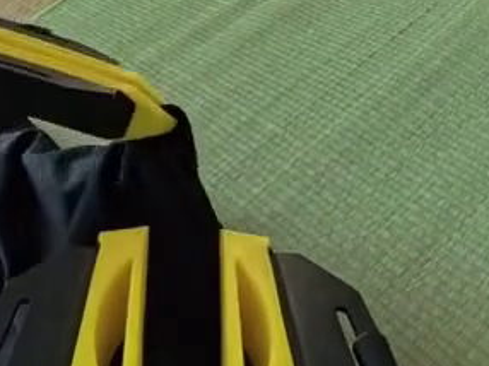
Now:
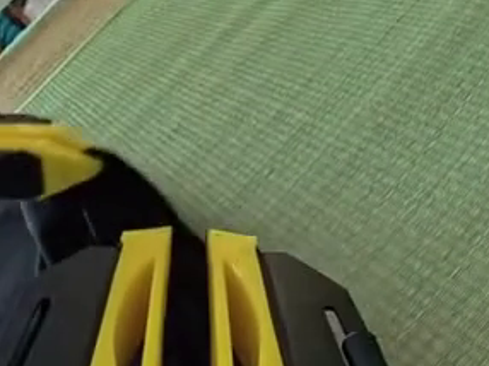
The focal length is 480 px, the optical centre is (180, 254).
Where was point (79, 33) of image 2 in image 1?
[37, 0]
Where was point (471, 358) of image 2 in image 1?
[418, 365]
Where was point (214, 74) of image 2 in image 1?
[185, 70]
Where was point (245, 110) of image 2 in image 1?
[215, 111]
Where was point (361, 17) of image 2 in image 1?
[335, 45]
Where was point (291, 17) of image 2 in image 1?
[267, 31]
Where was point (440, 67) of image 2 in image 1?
[406, 107]
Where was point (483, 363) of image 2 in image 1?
out of view
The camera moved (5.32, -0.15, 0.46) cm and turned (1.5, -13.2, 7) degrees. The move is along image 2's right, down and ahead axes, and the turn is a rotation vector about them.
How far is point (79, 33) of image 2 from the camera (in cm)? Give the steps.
In image 1: (37, 0)
Lens distortion: too large to triangulate
Depth ≈ 69.0 cm
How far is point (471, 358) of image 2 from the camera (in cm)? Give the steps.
In image 1: (418, 365)
Lens distortion: too large to triangulate
Depth ≈ 19.8 cm
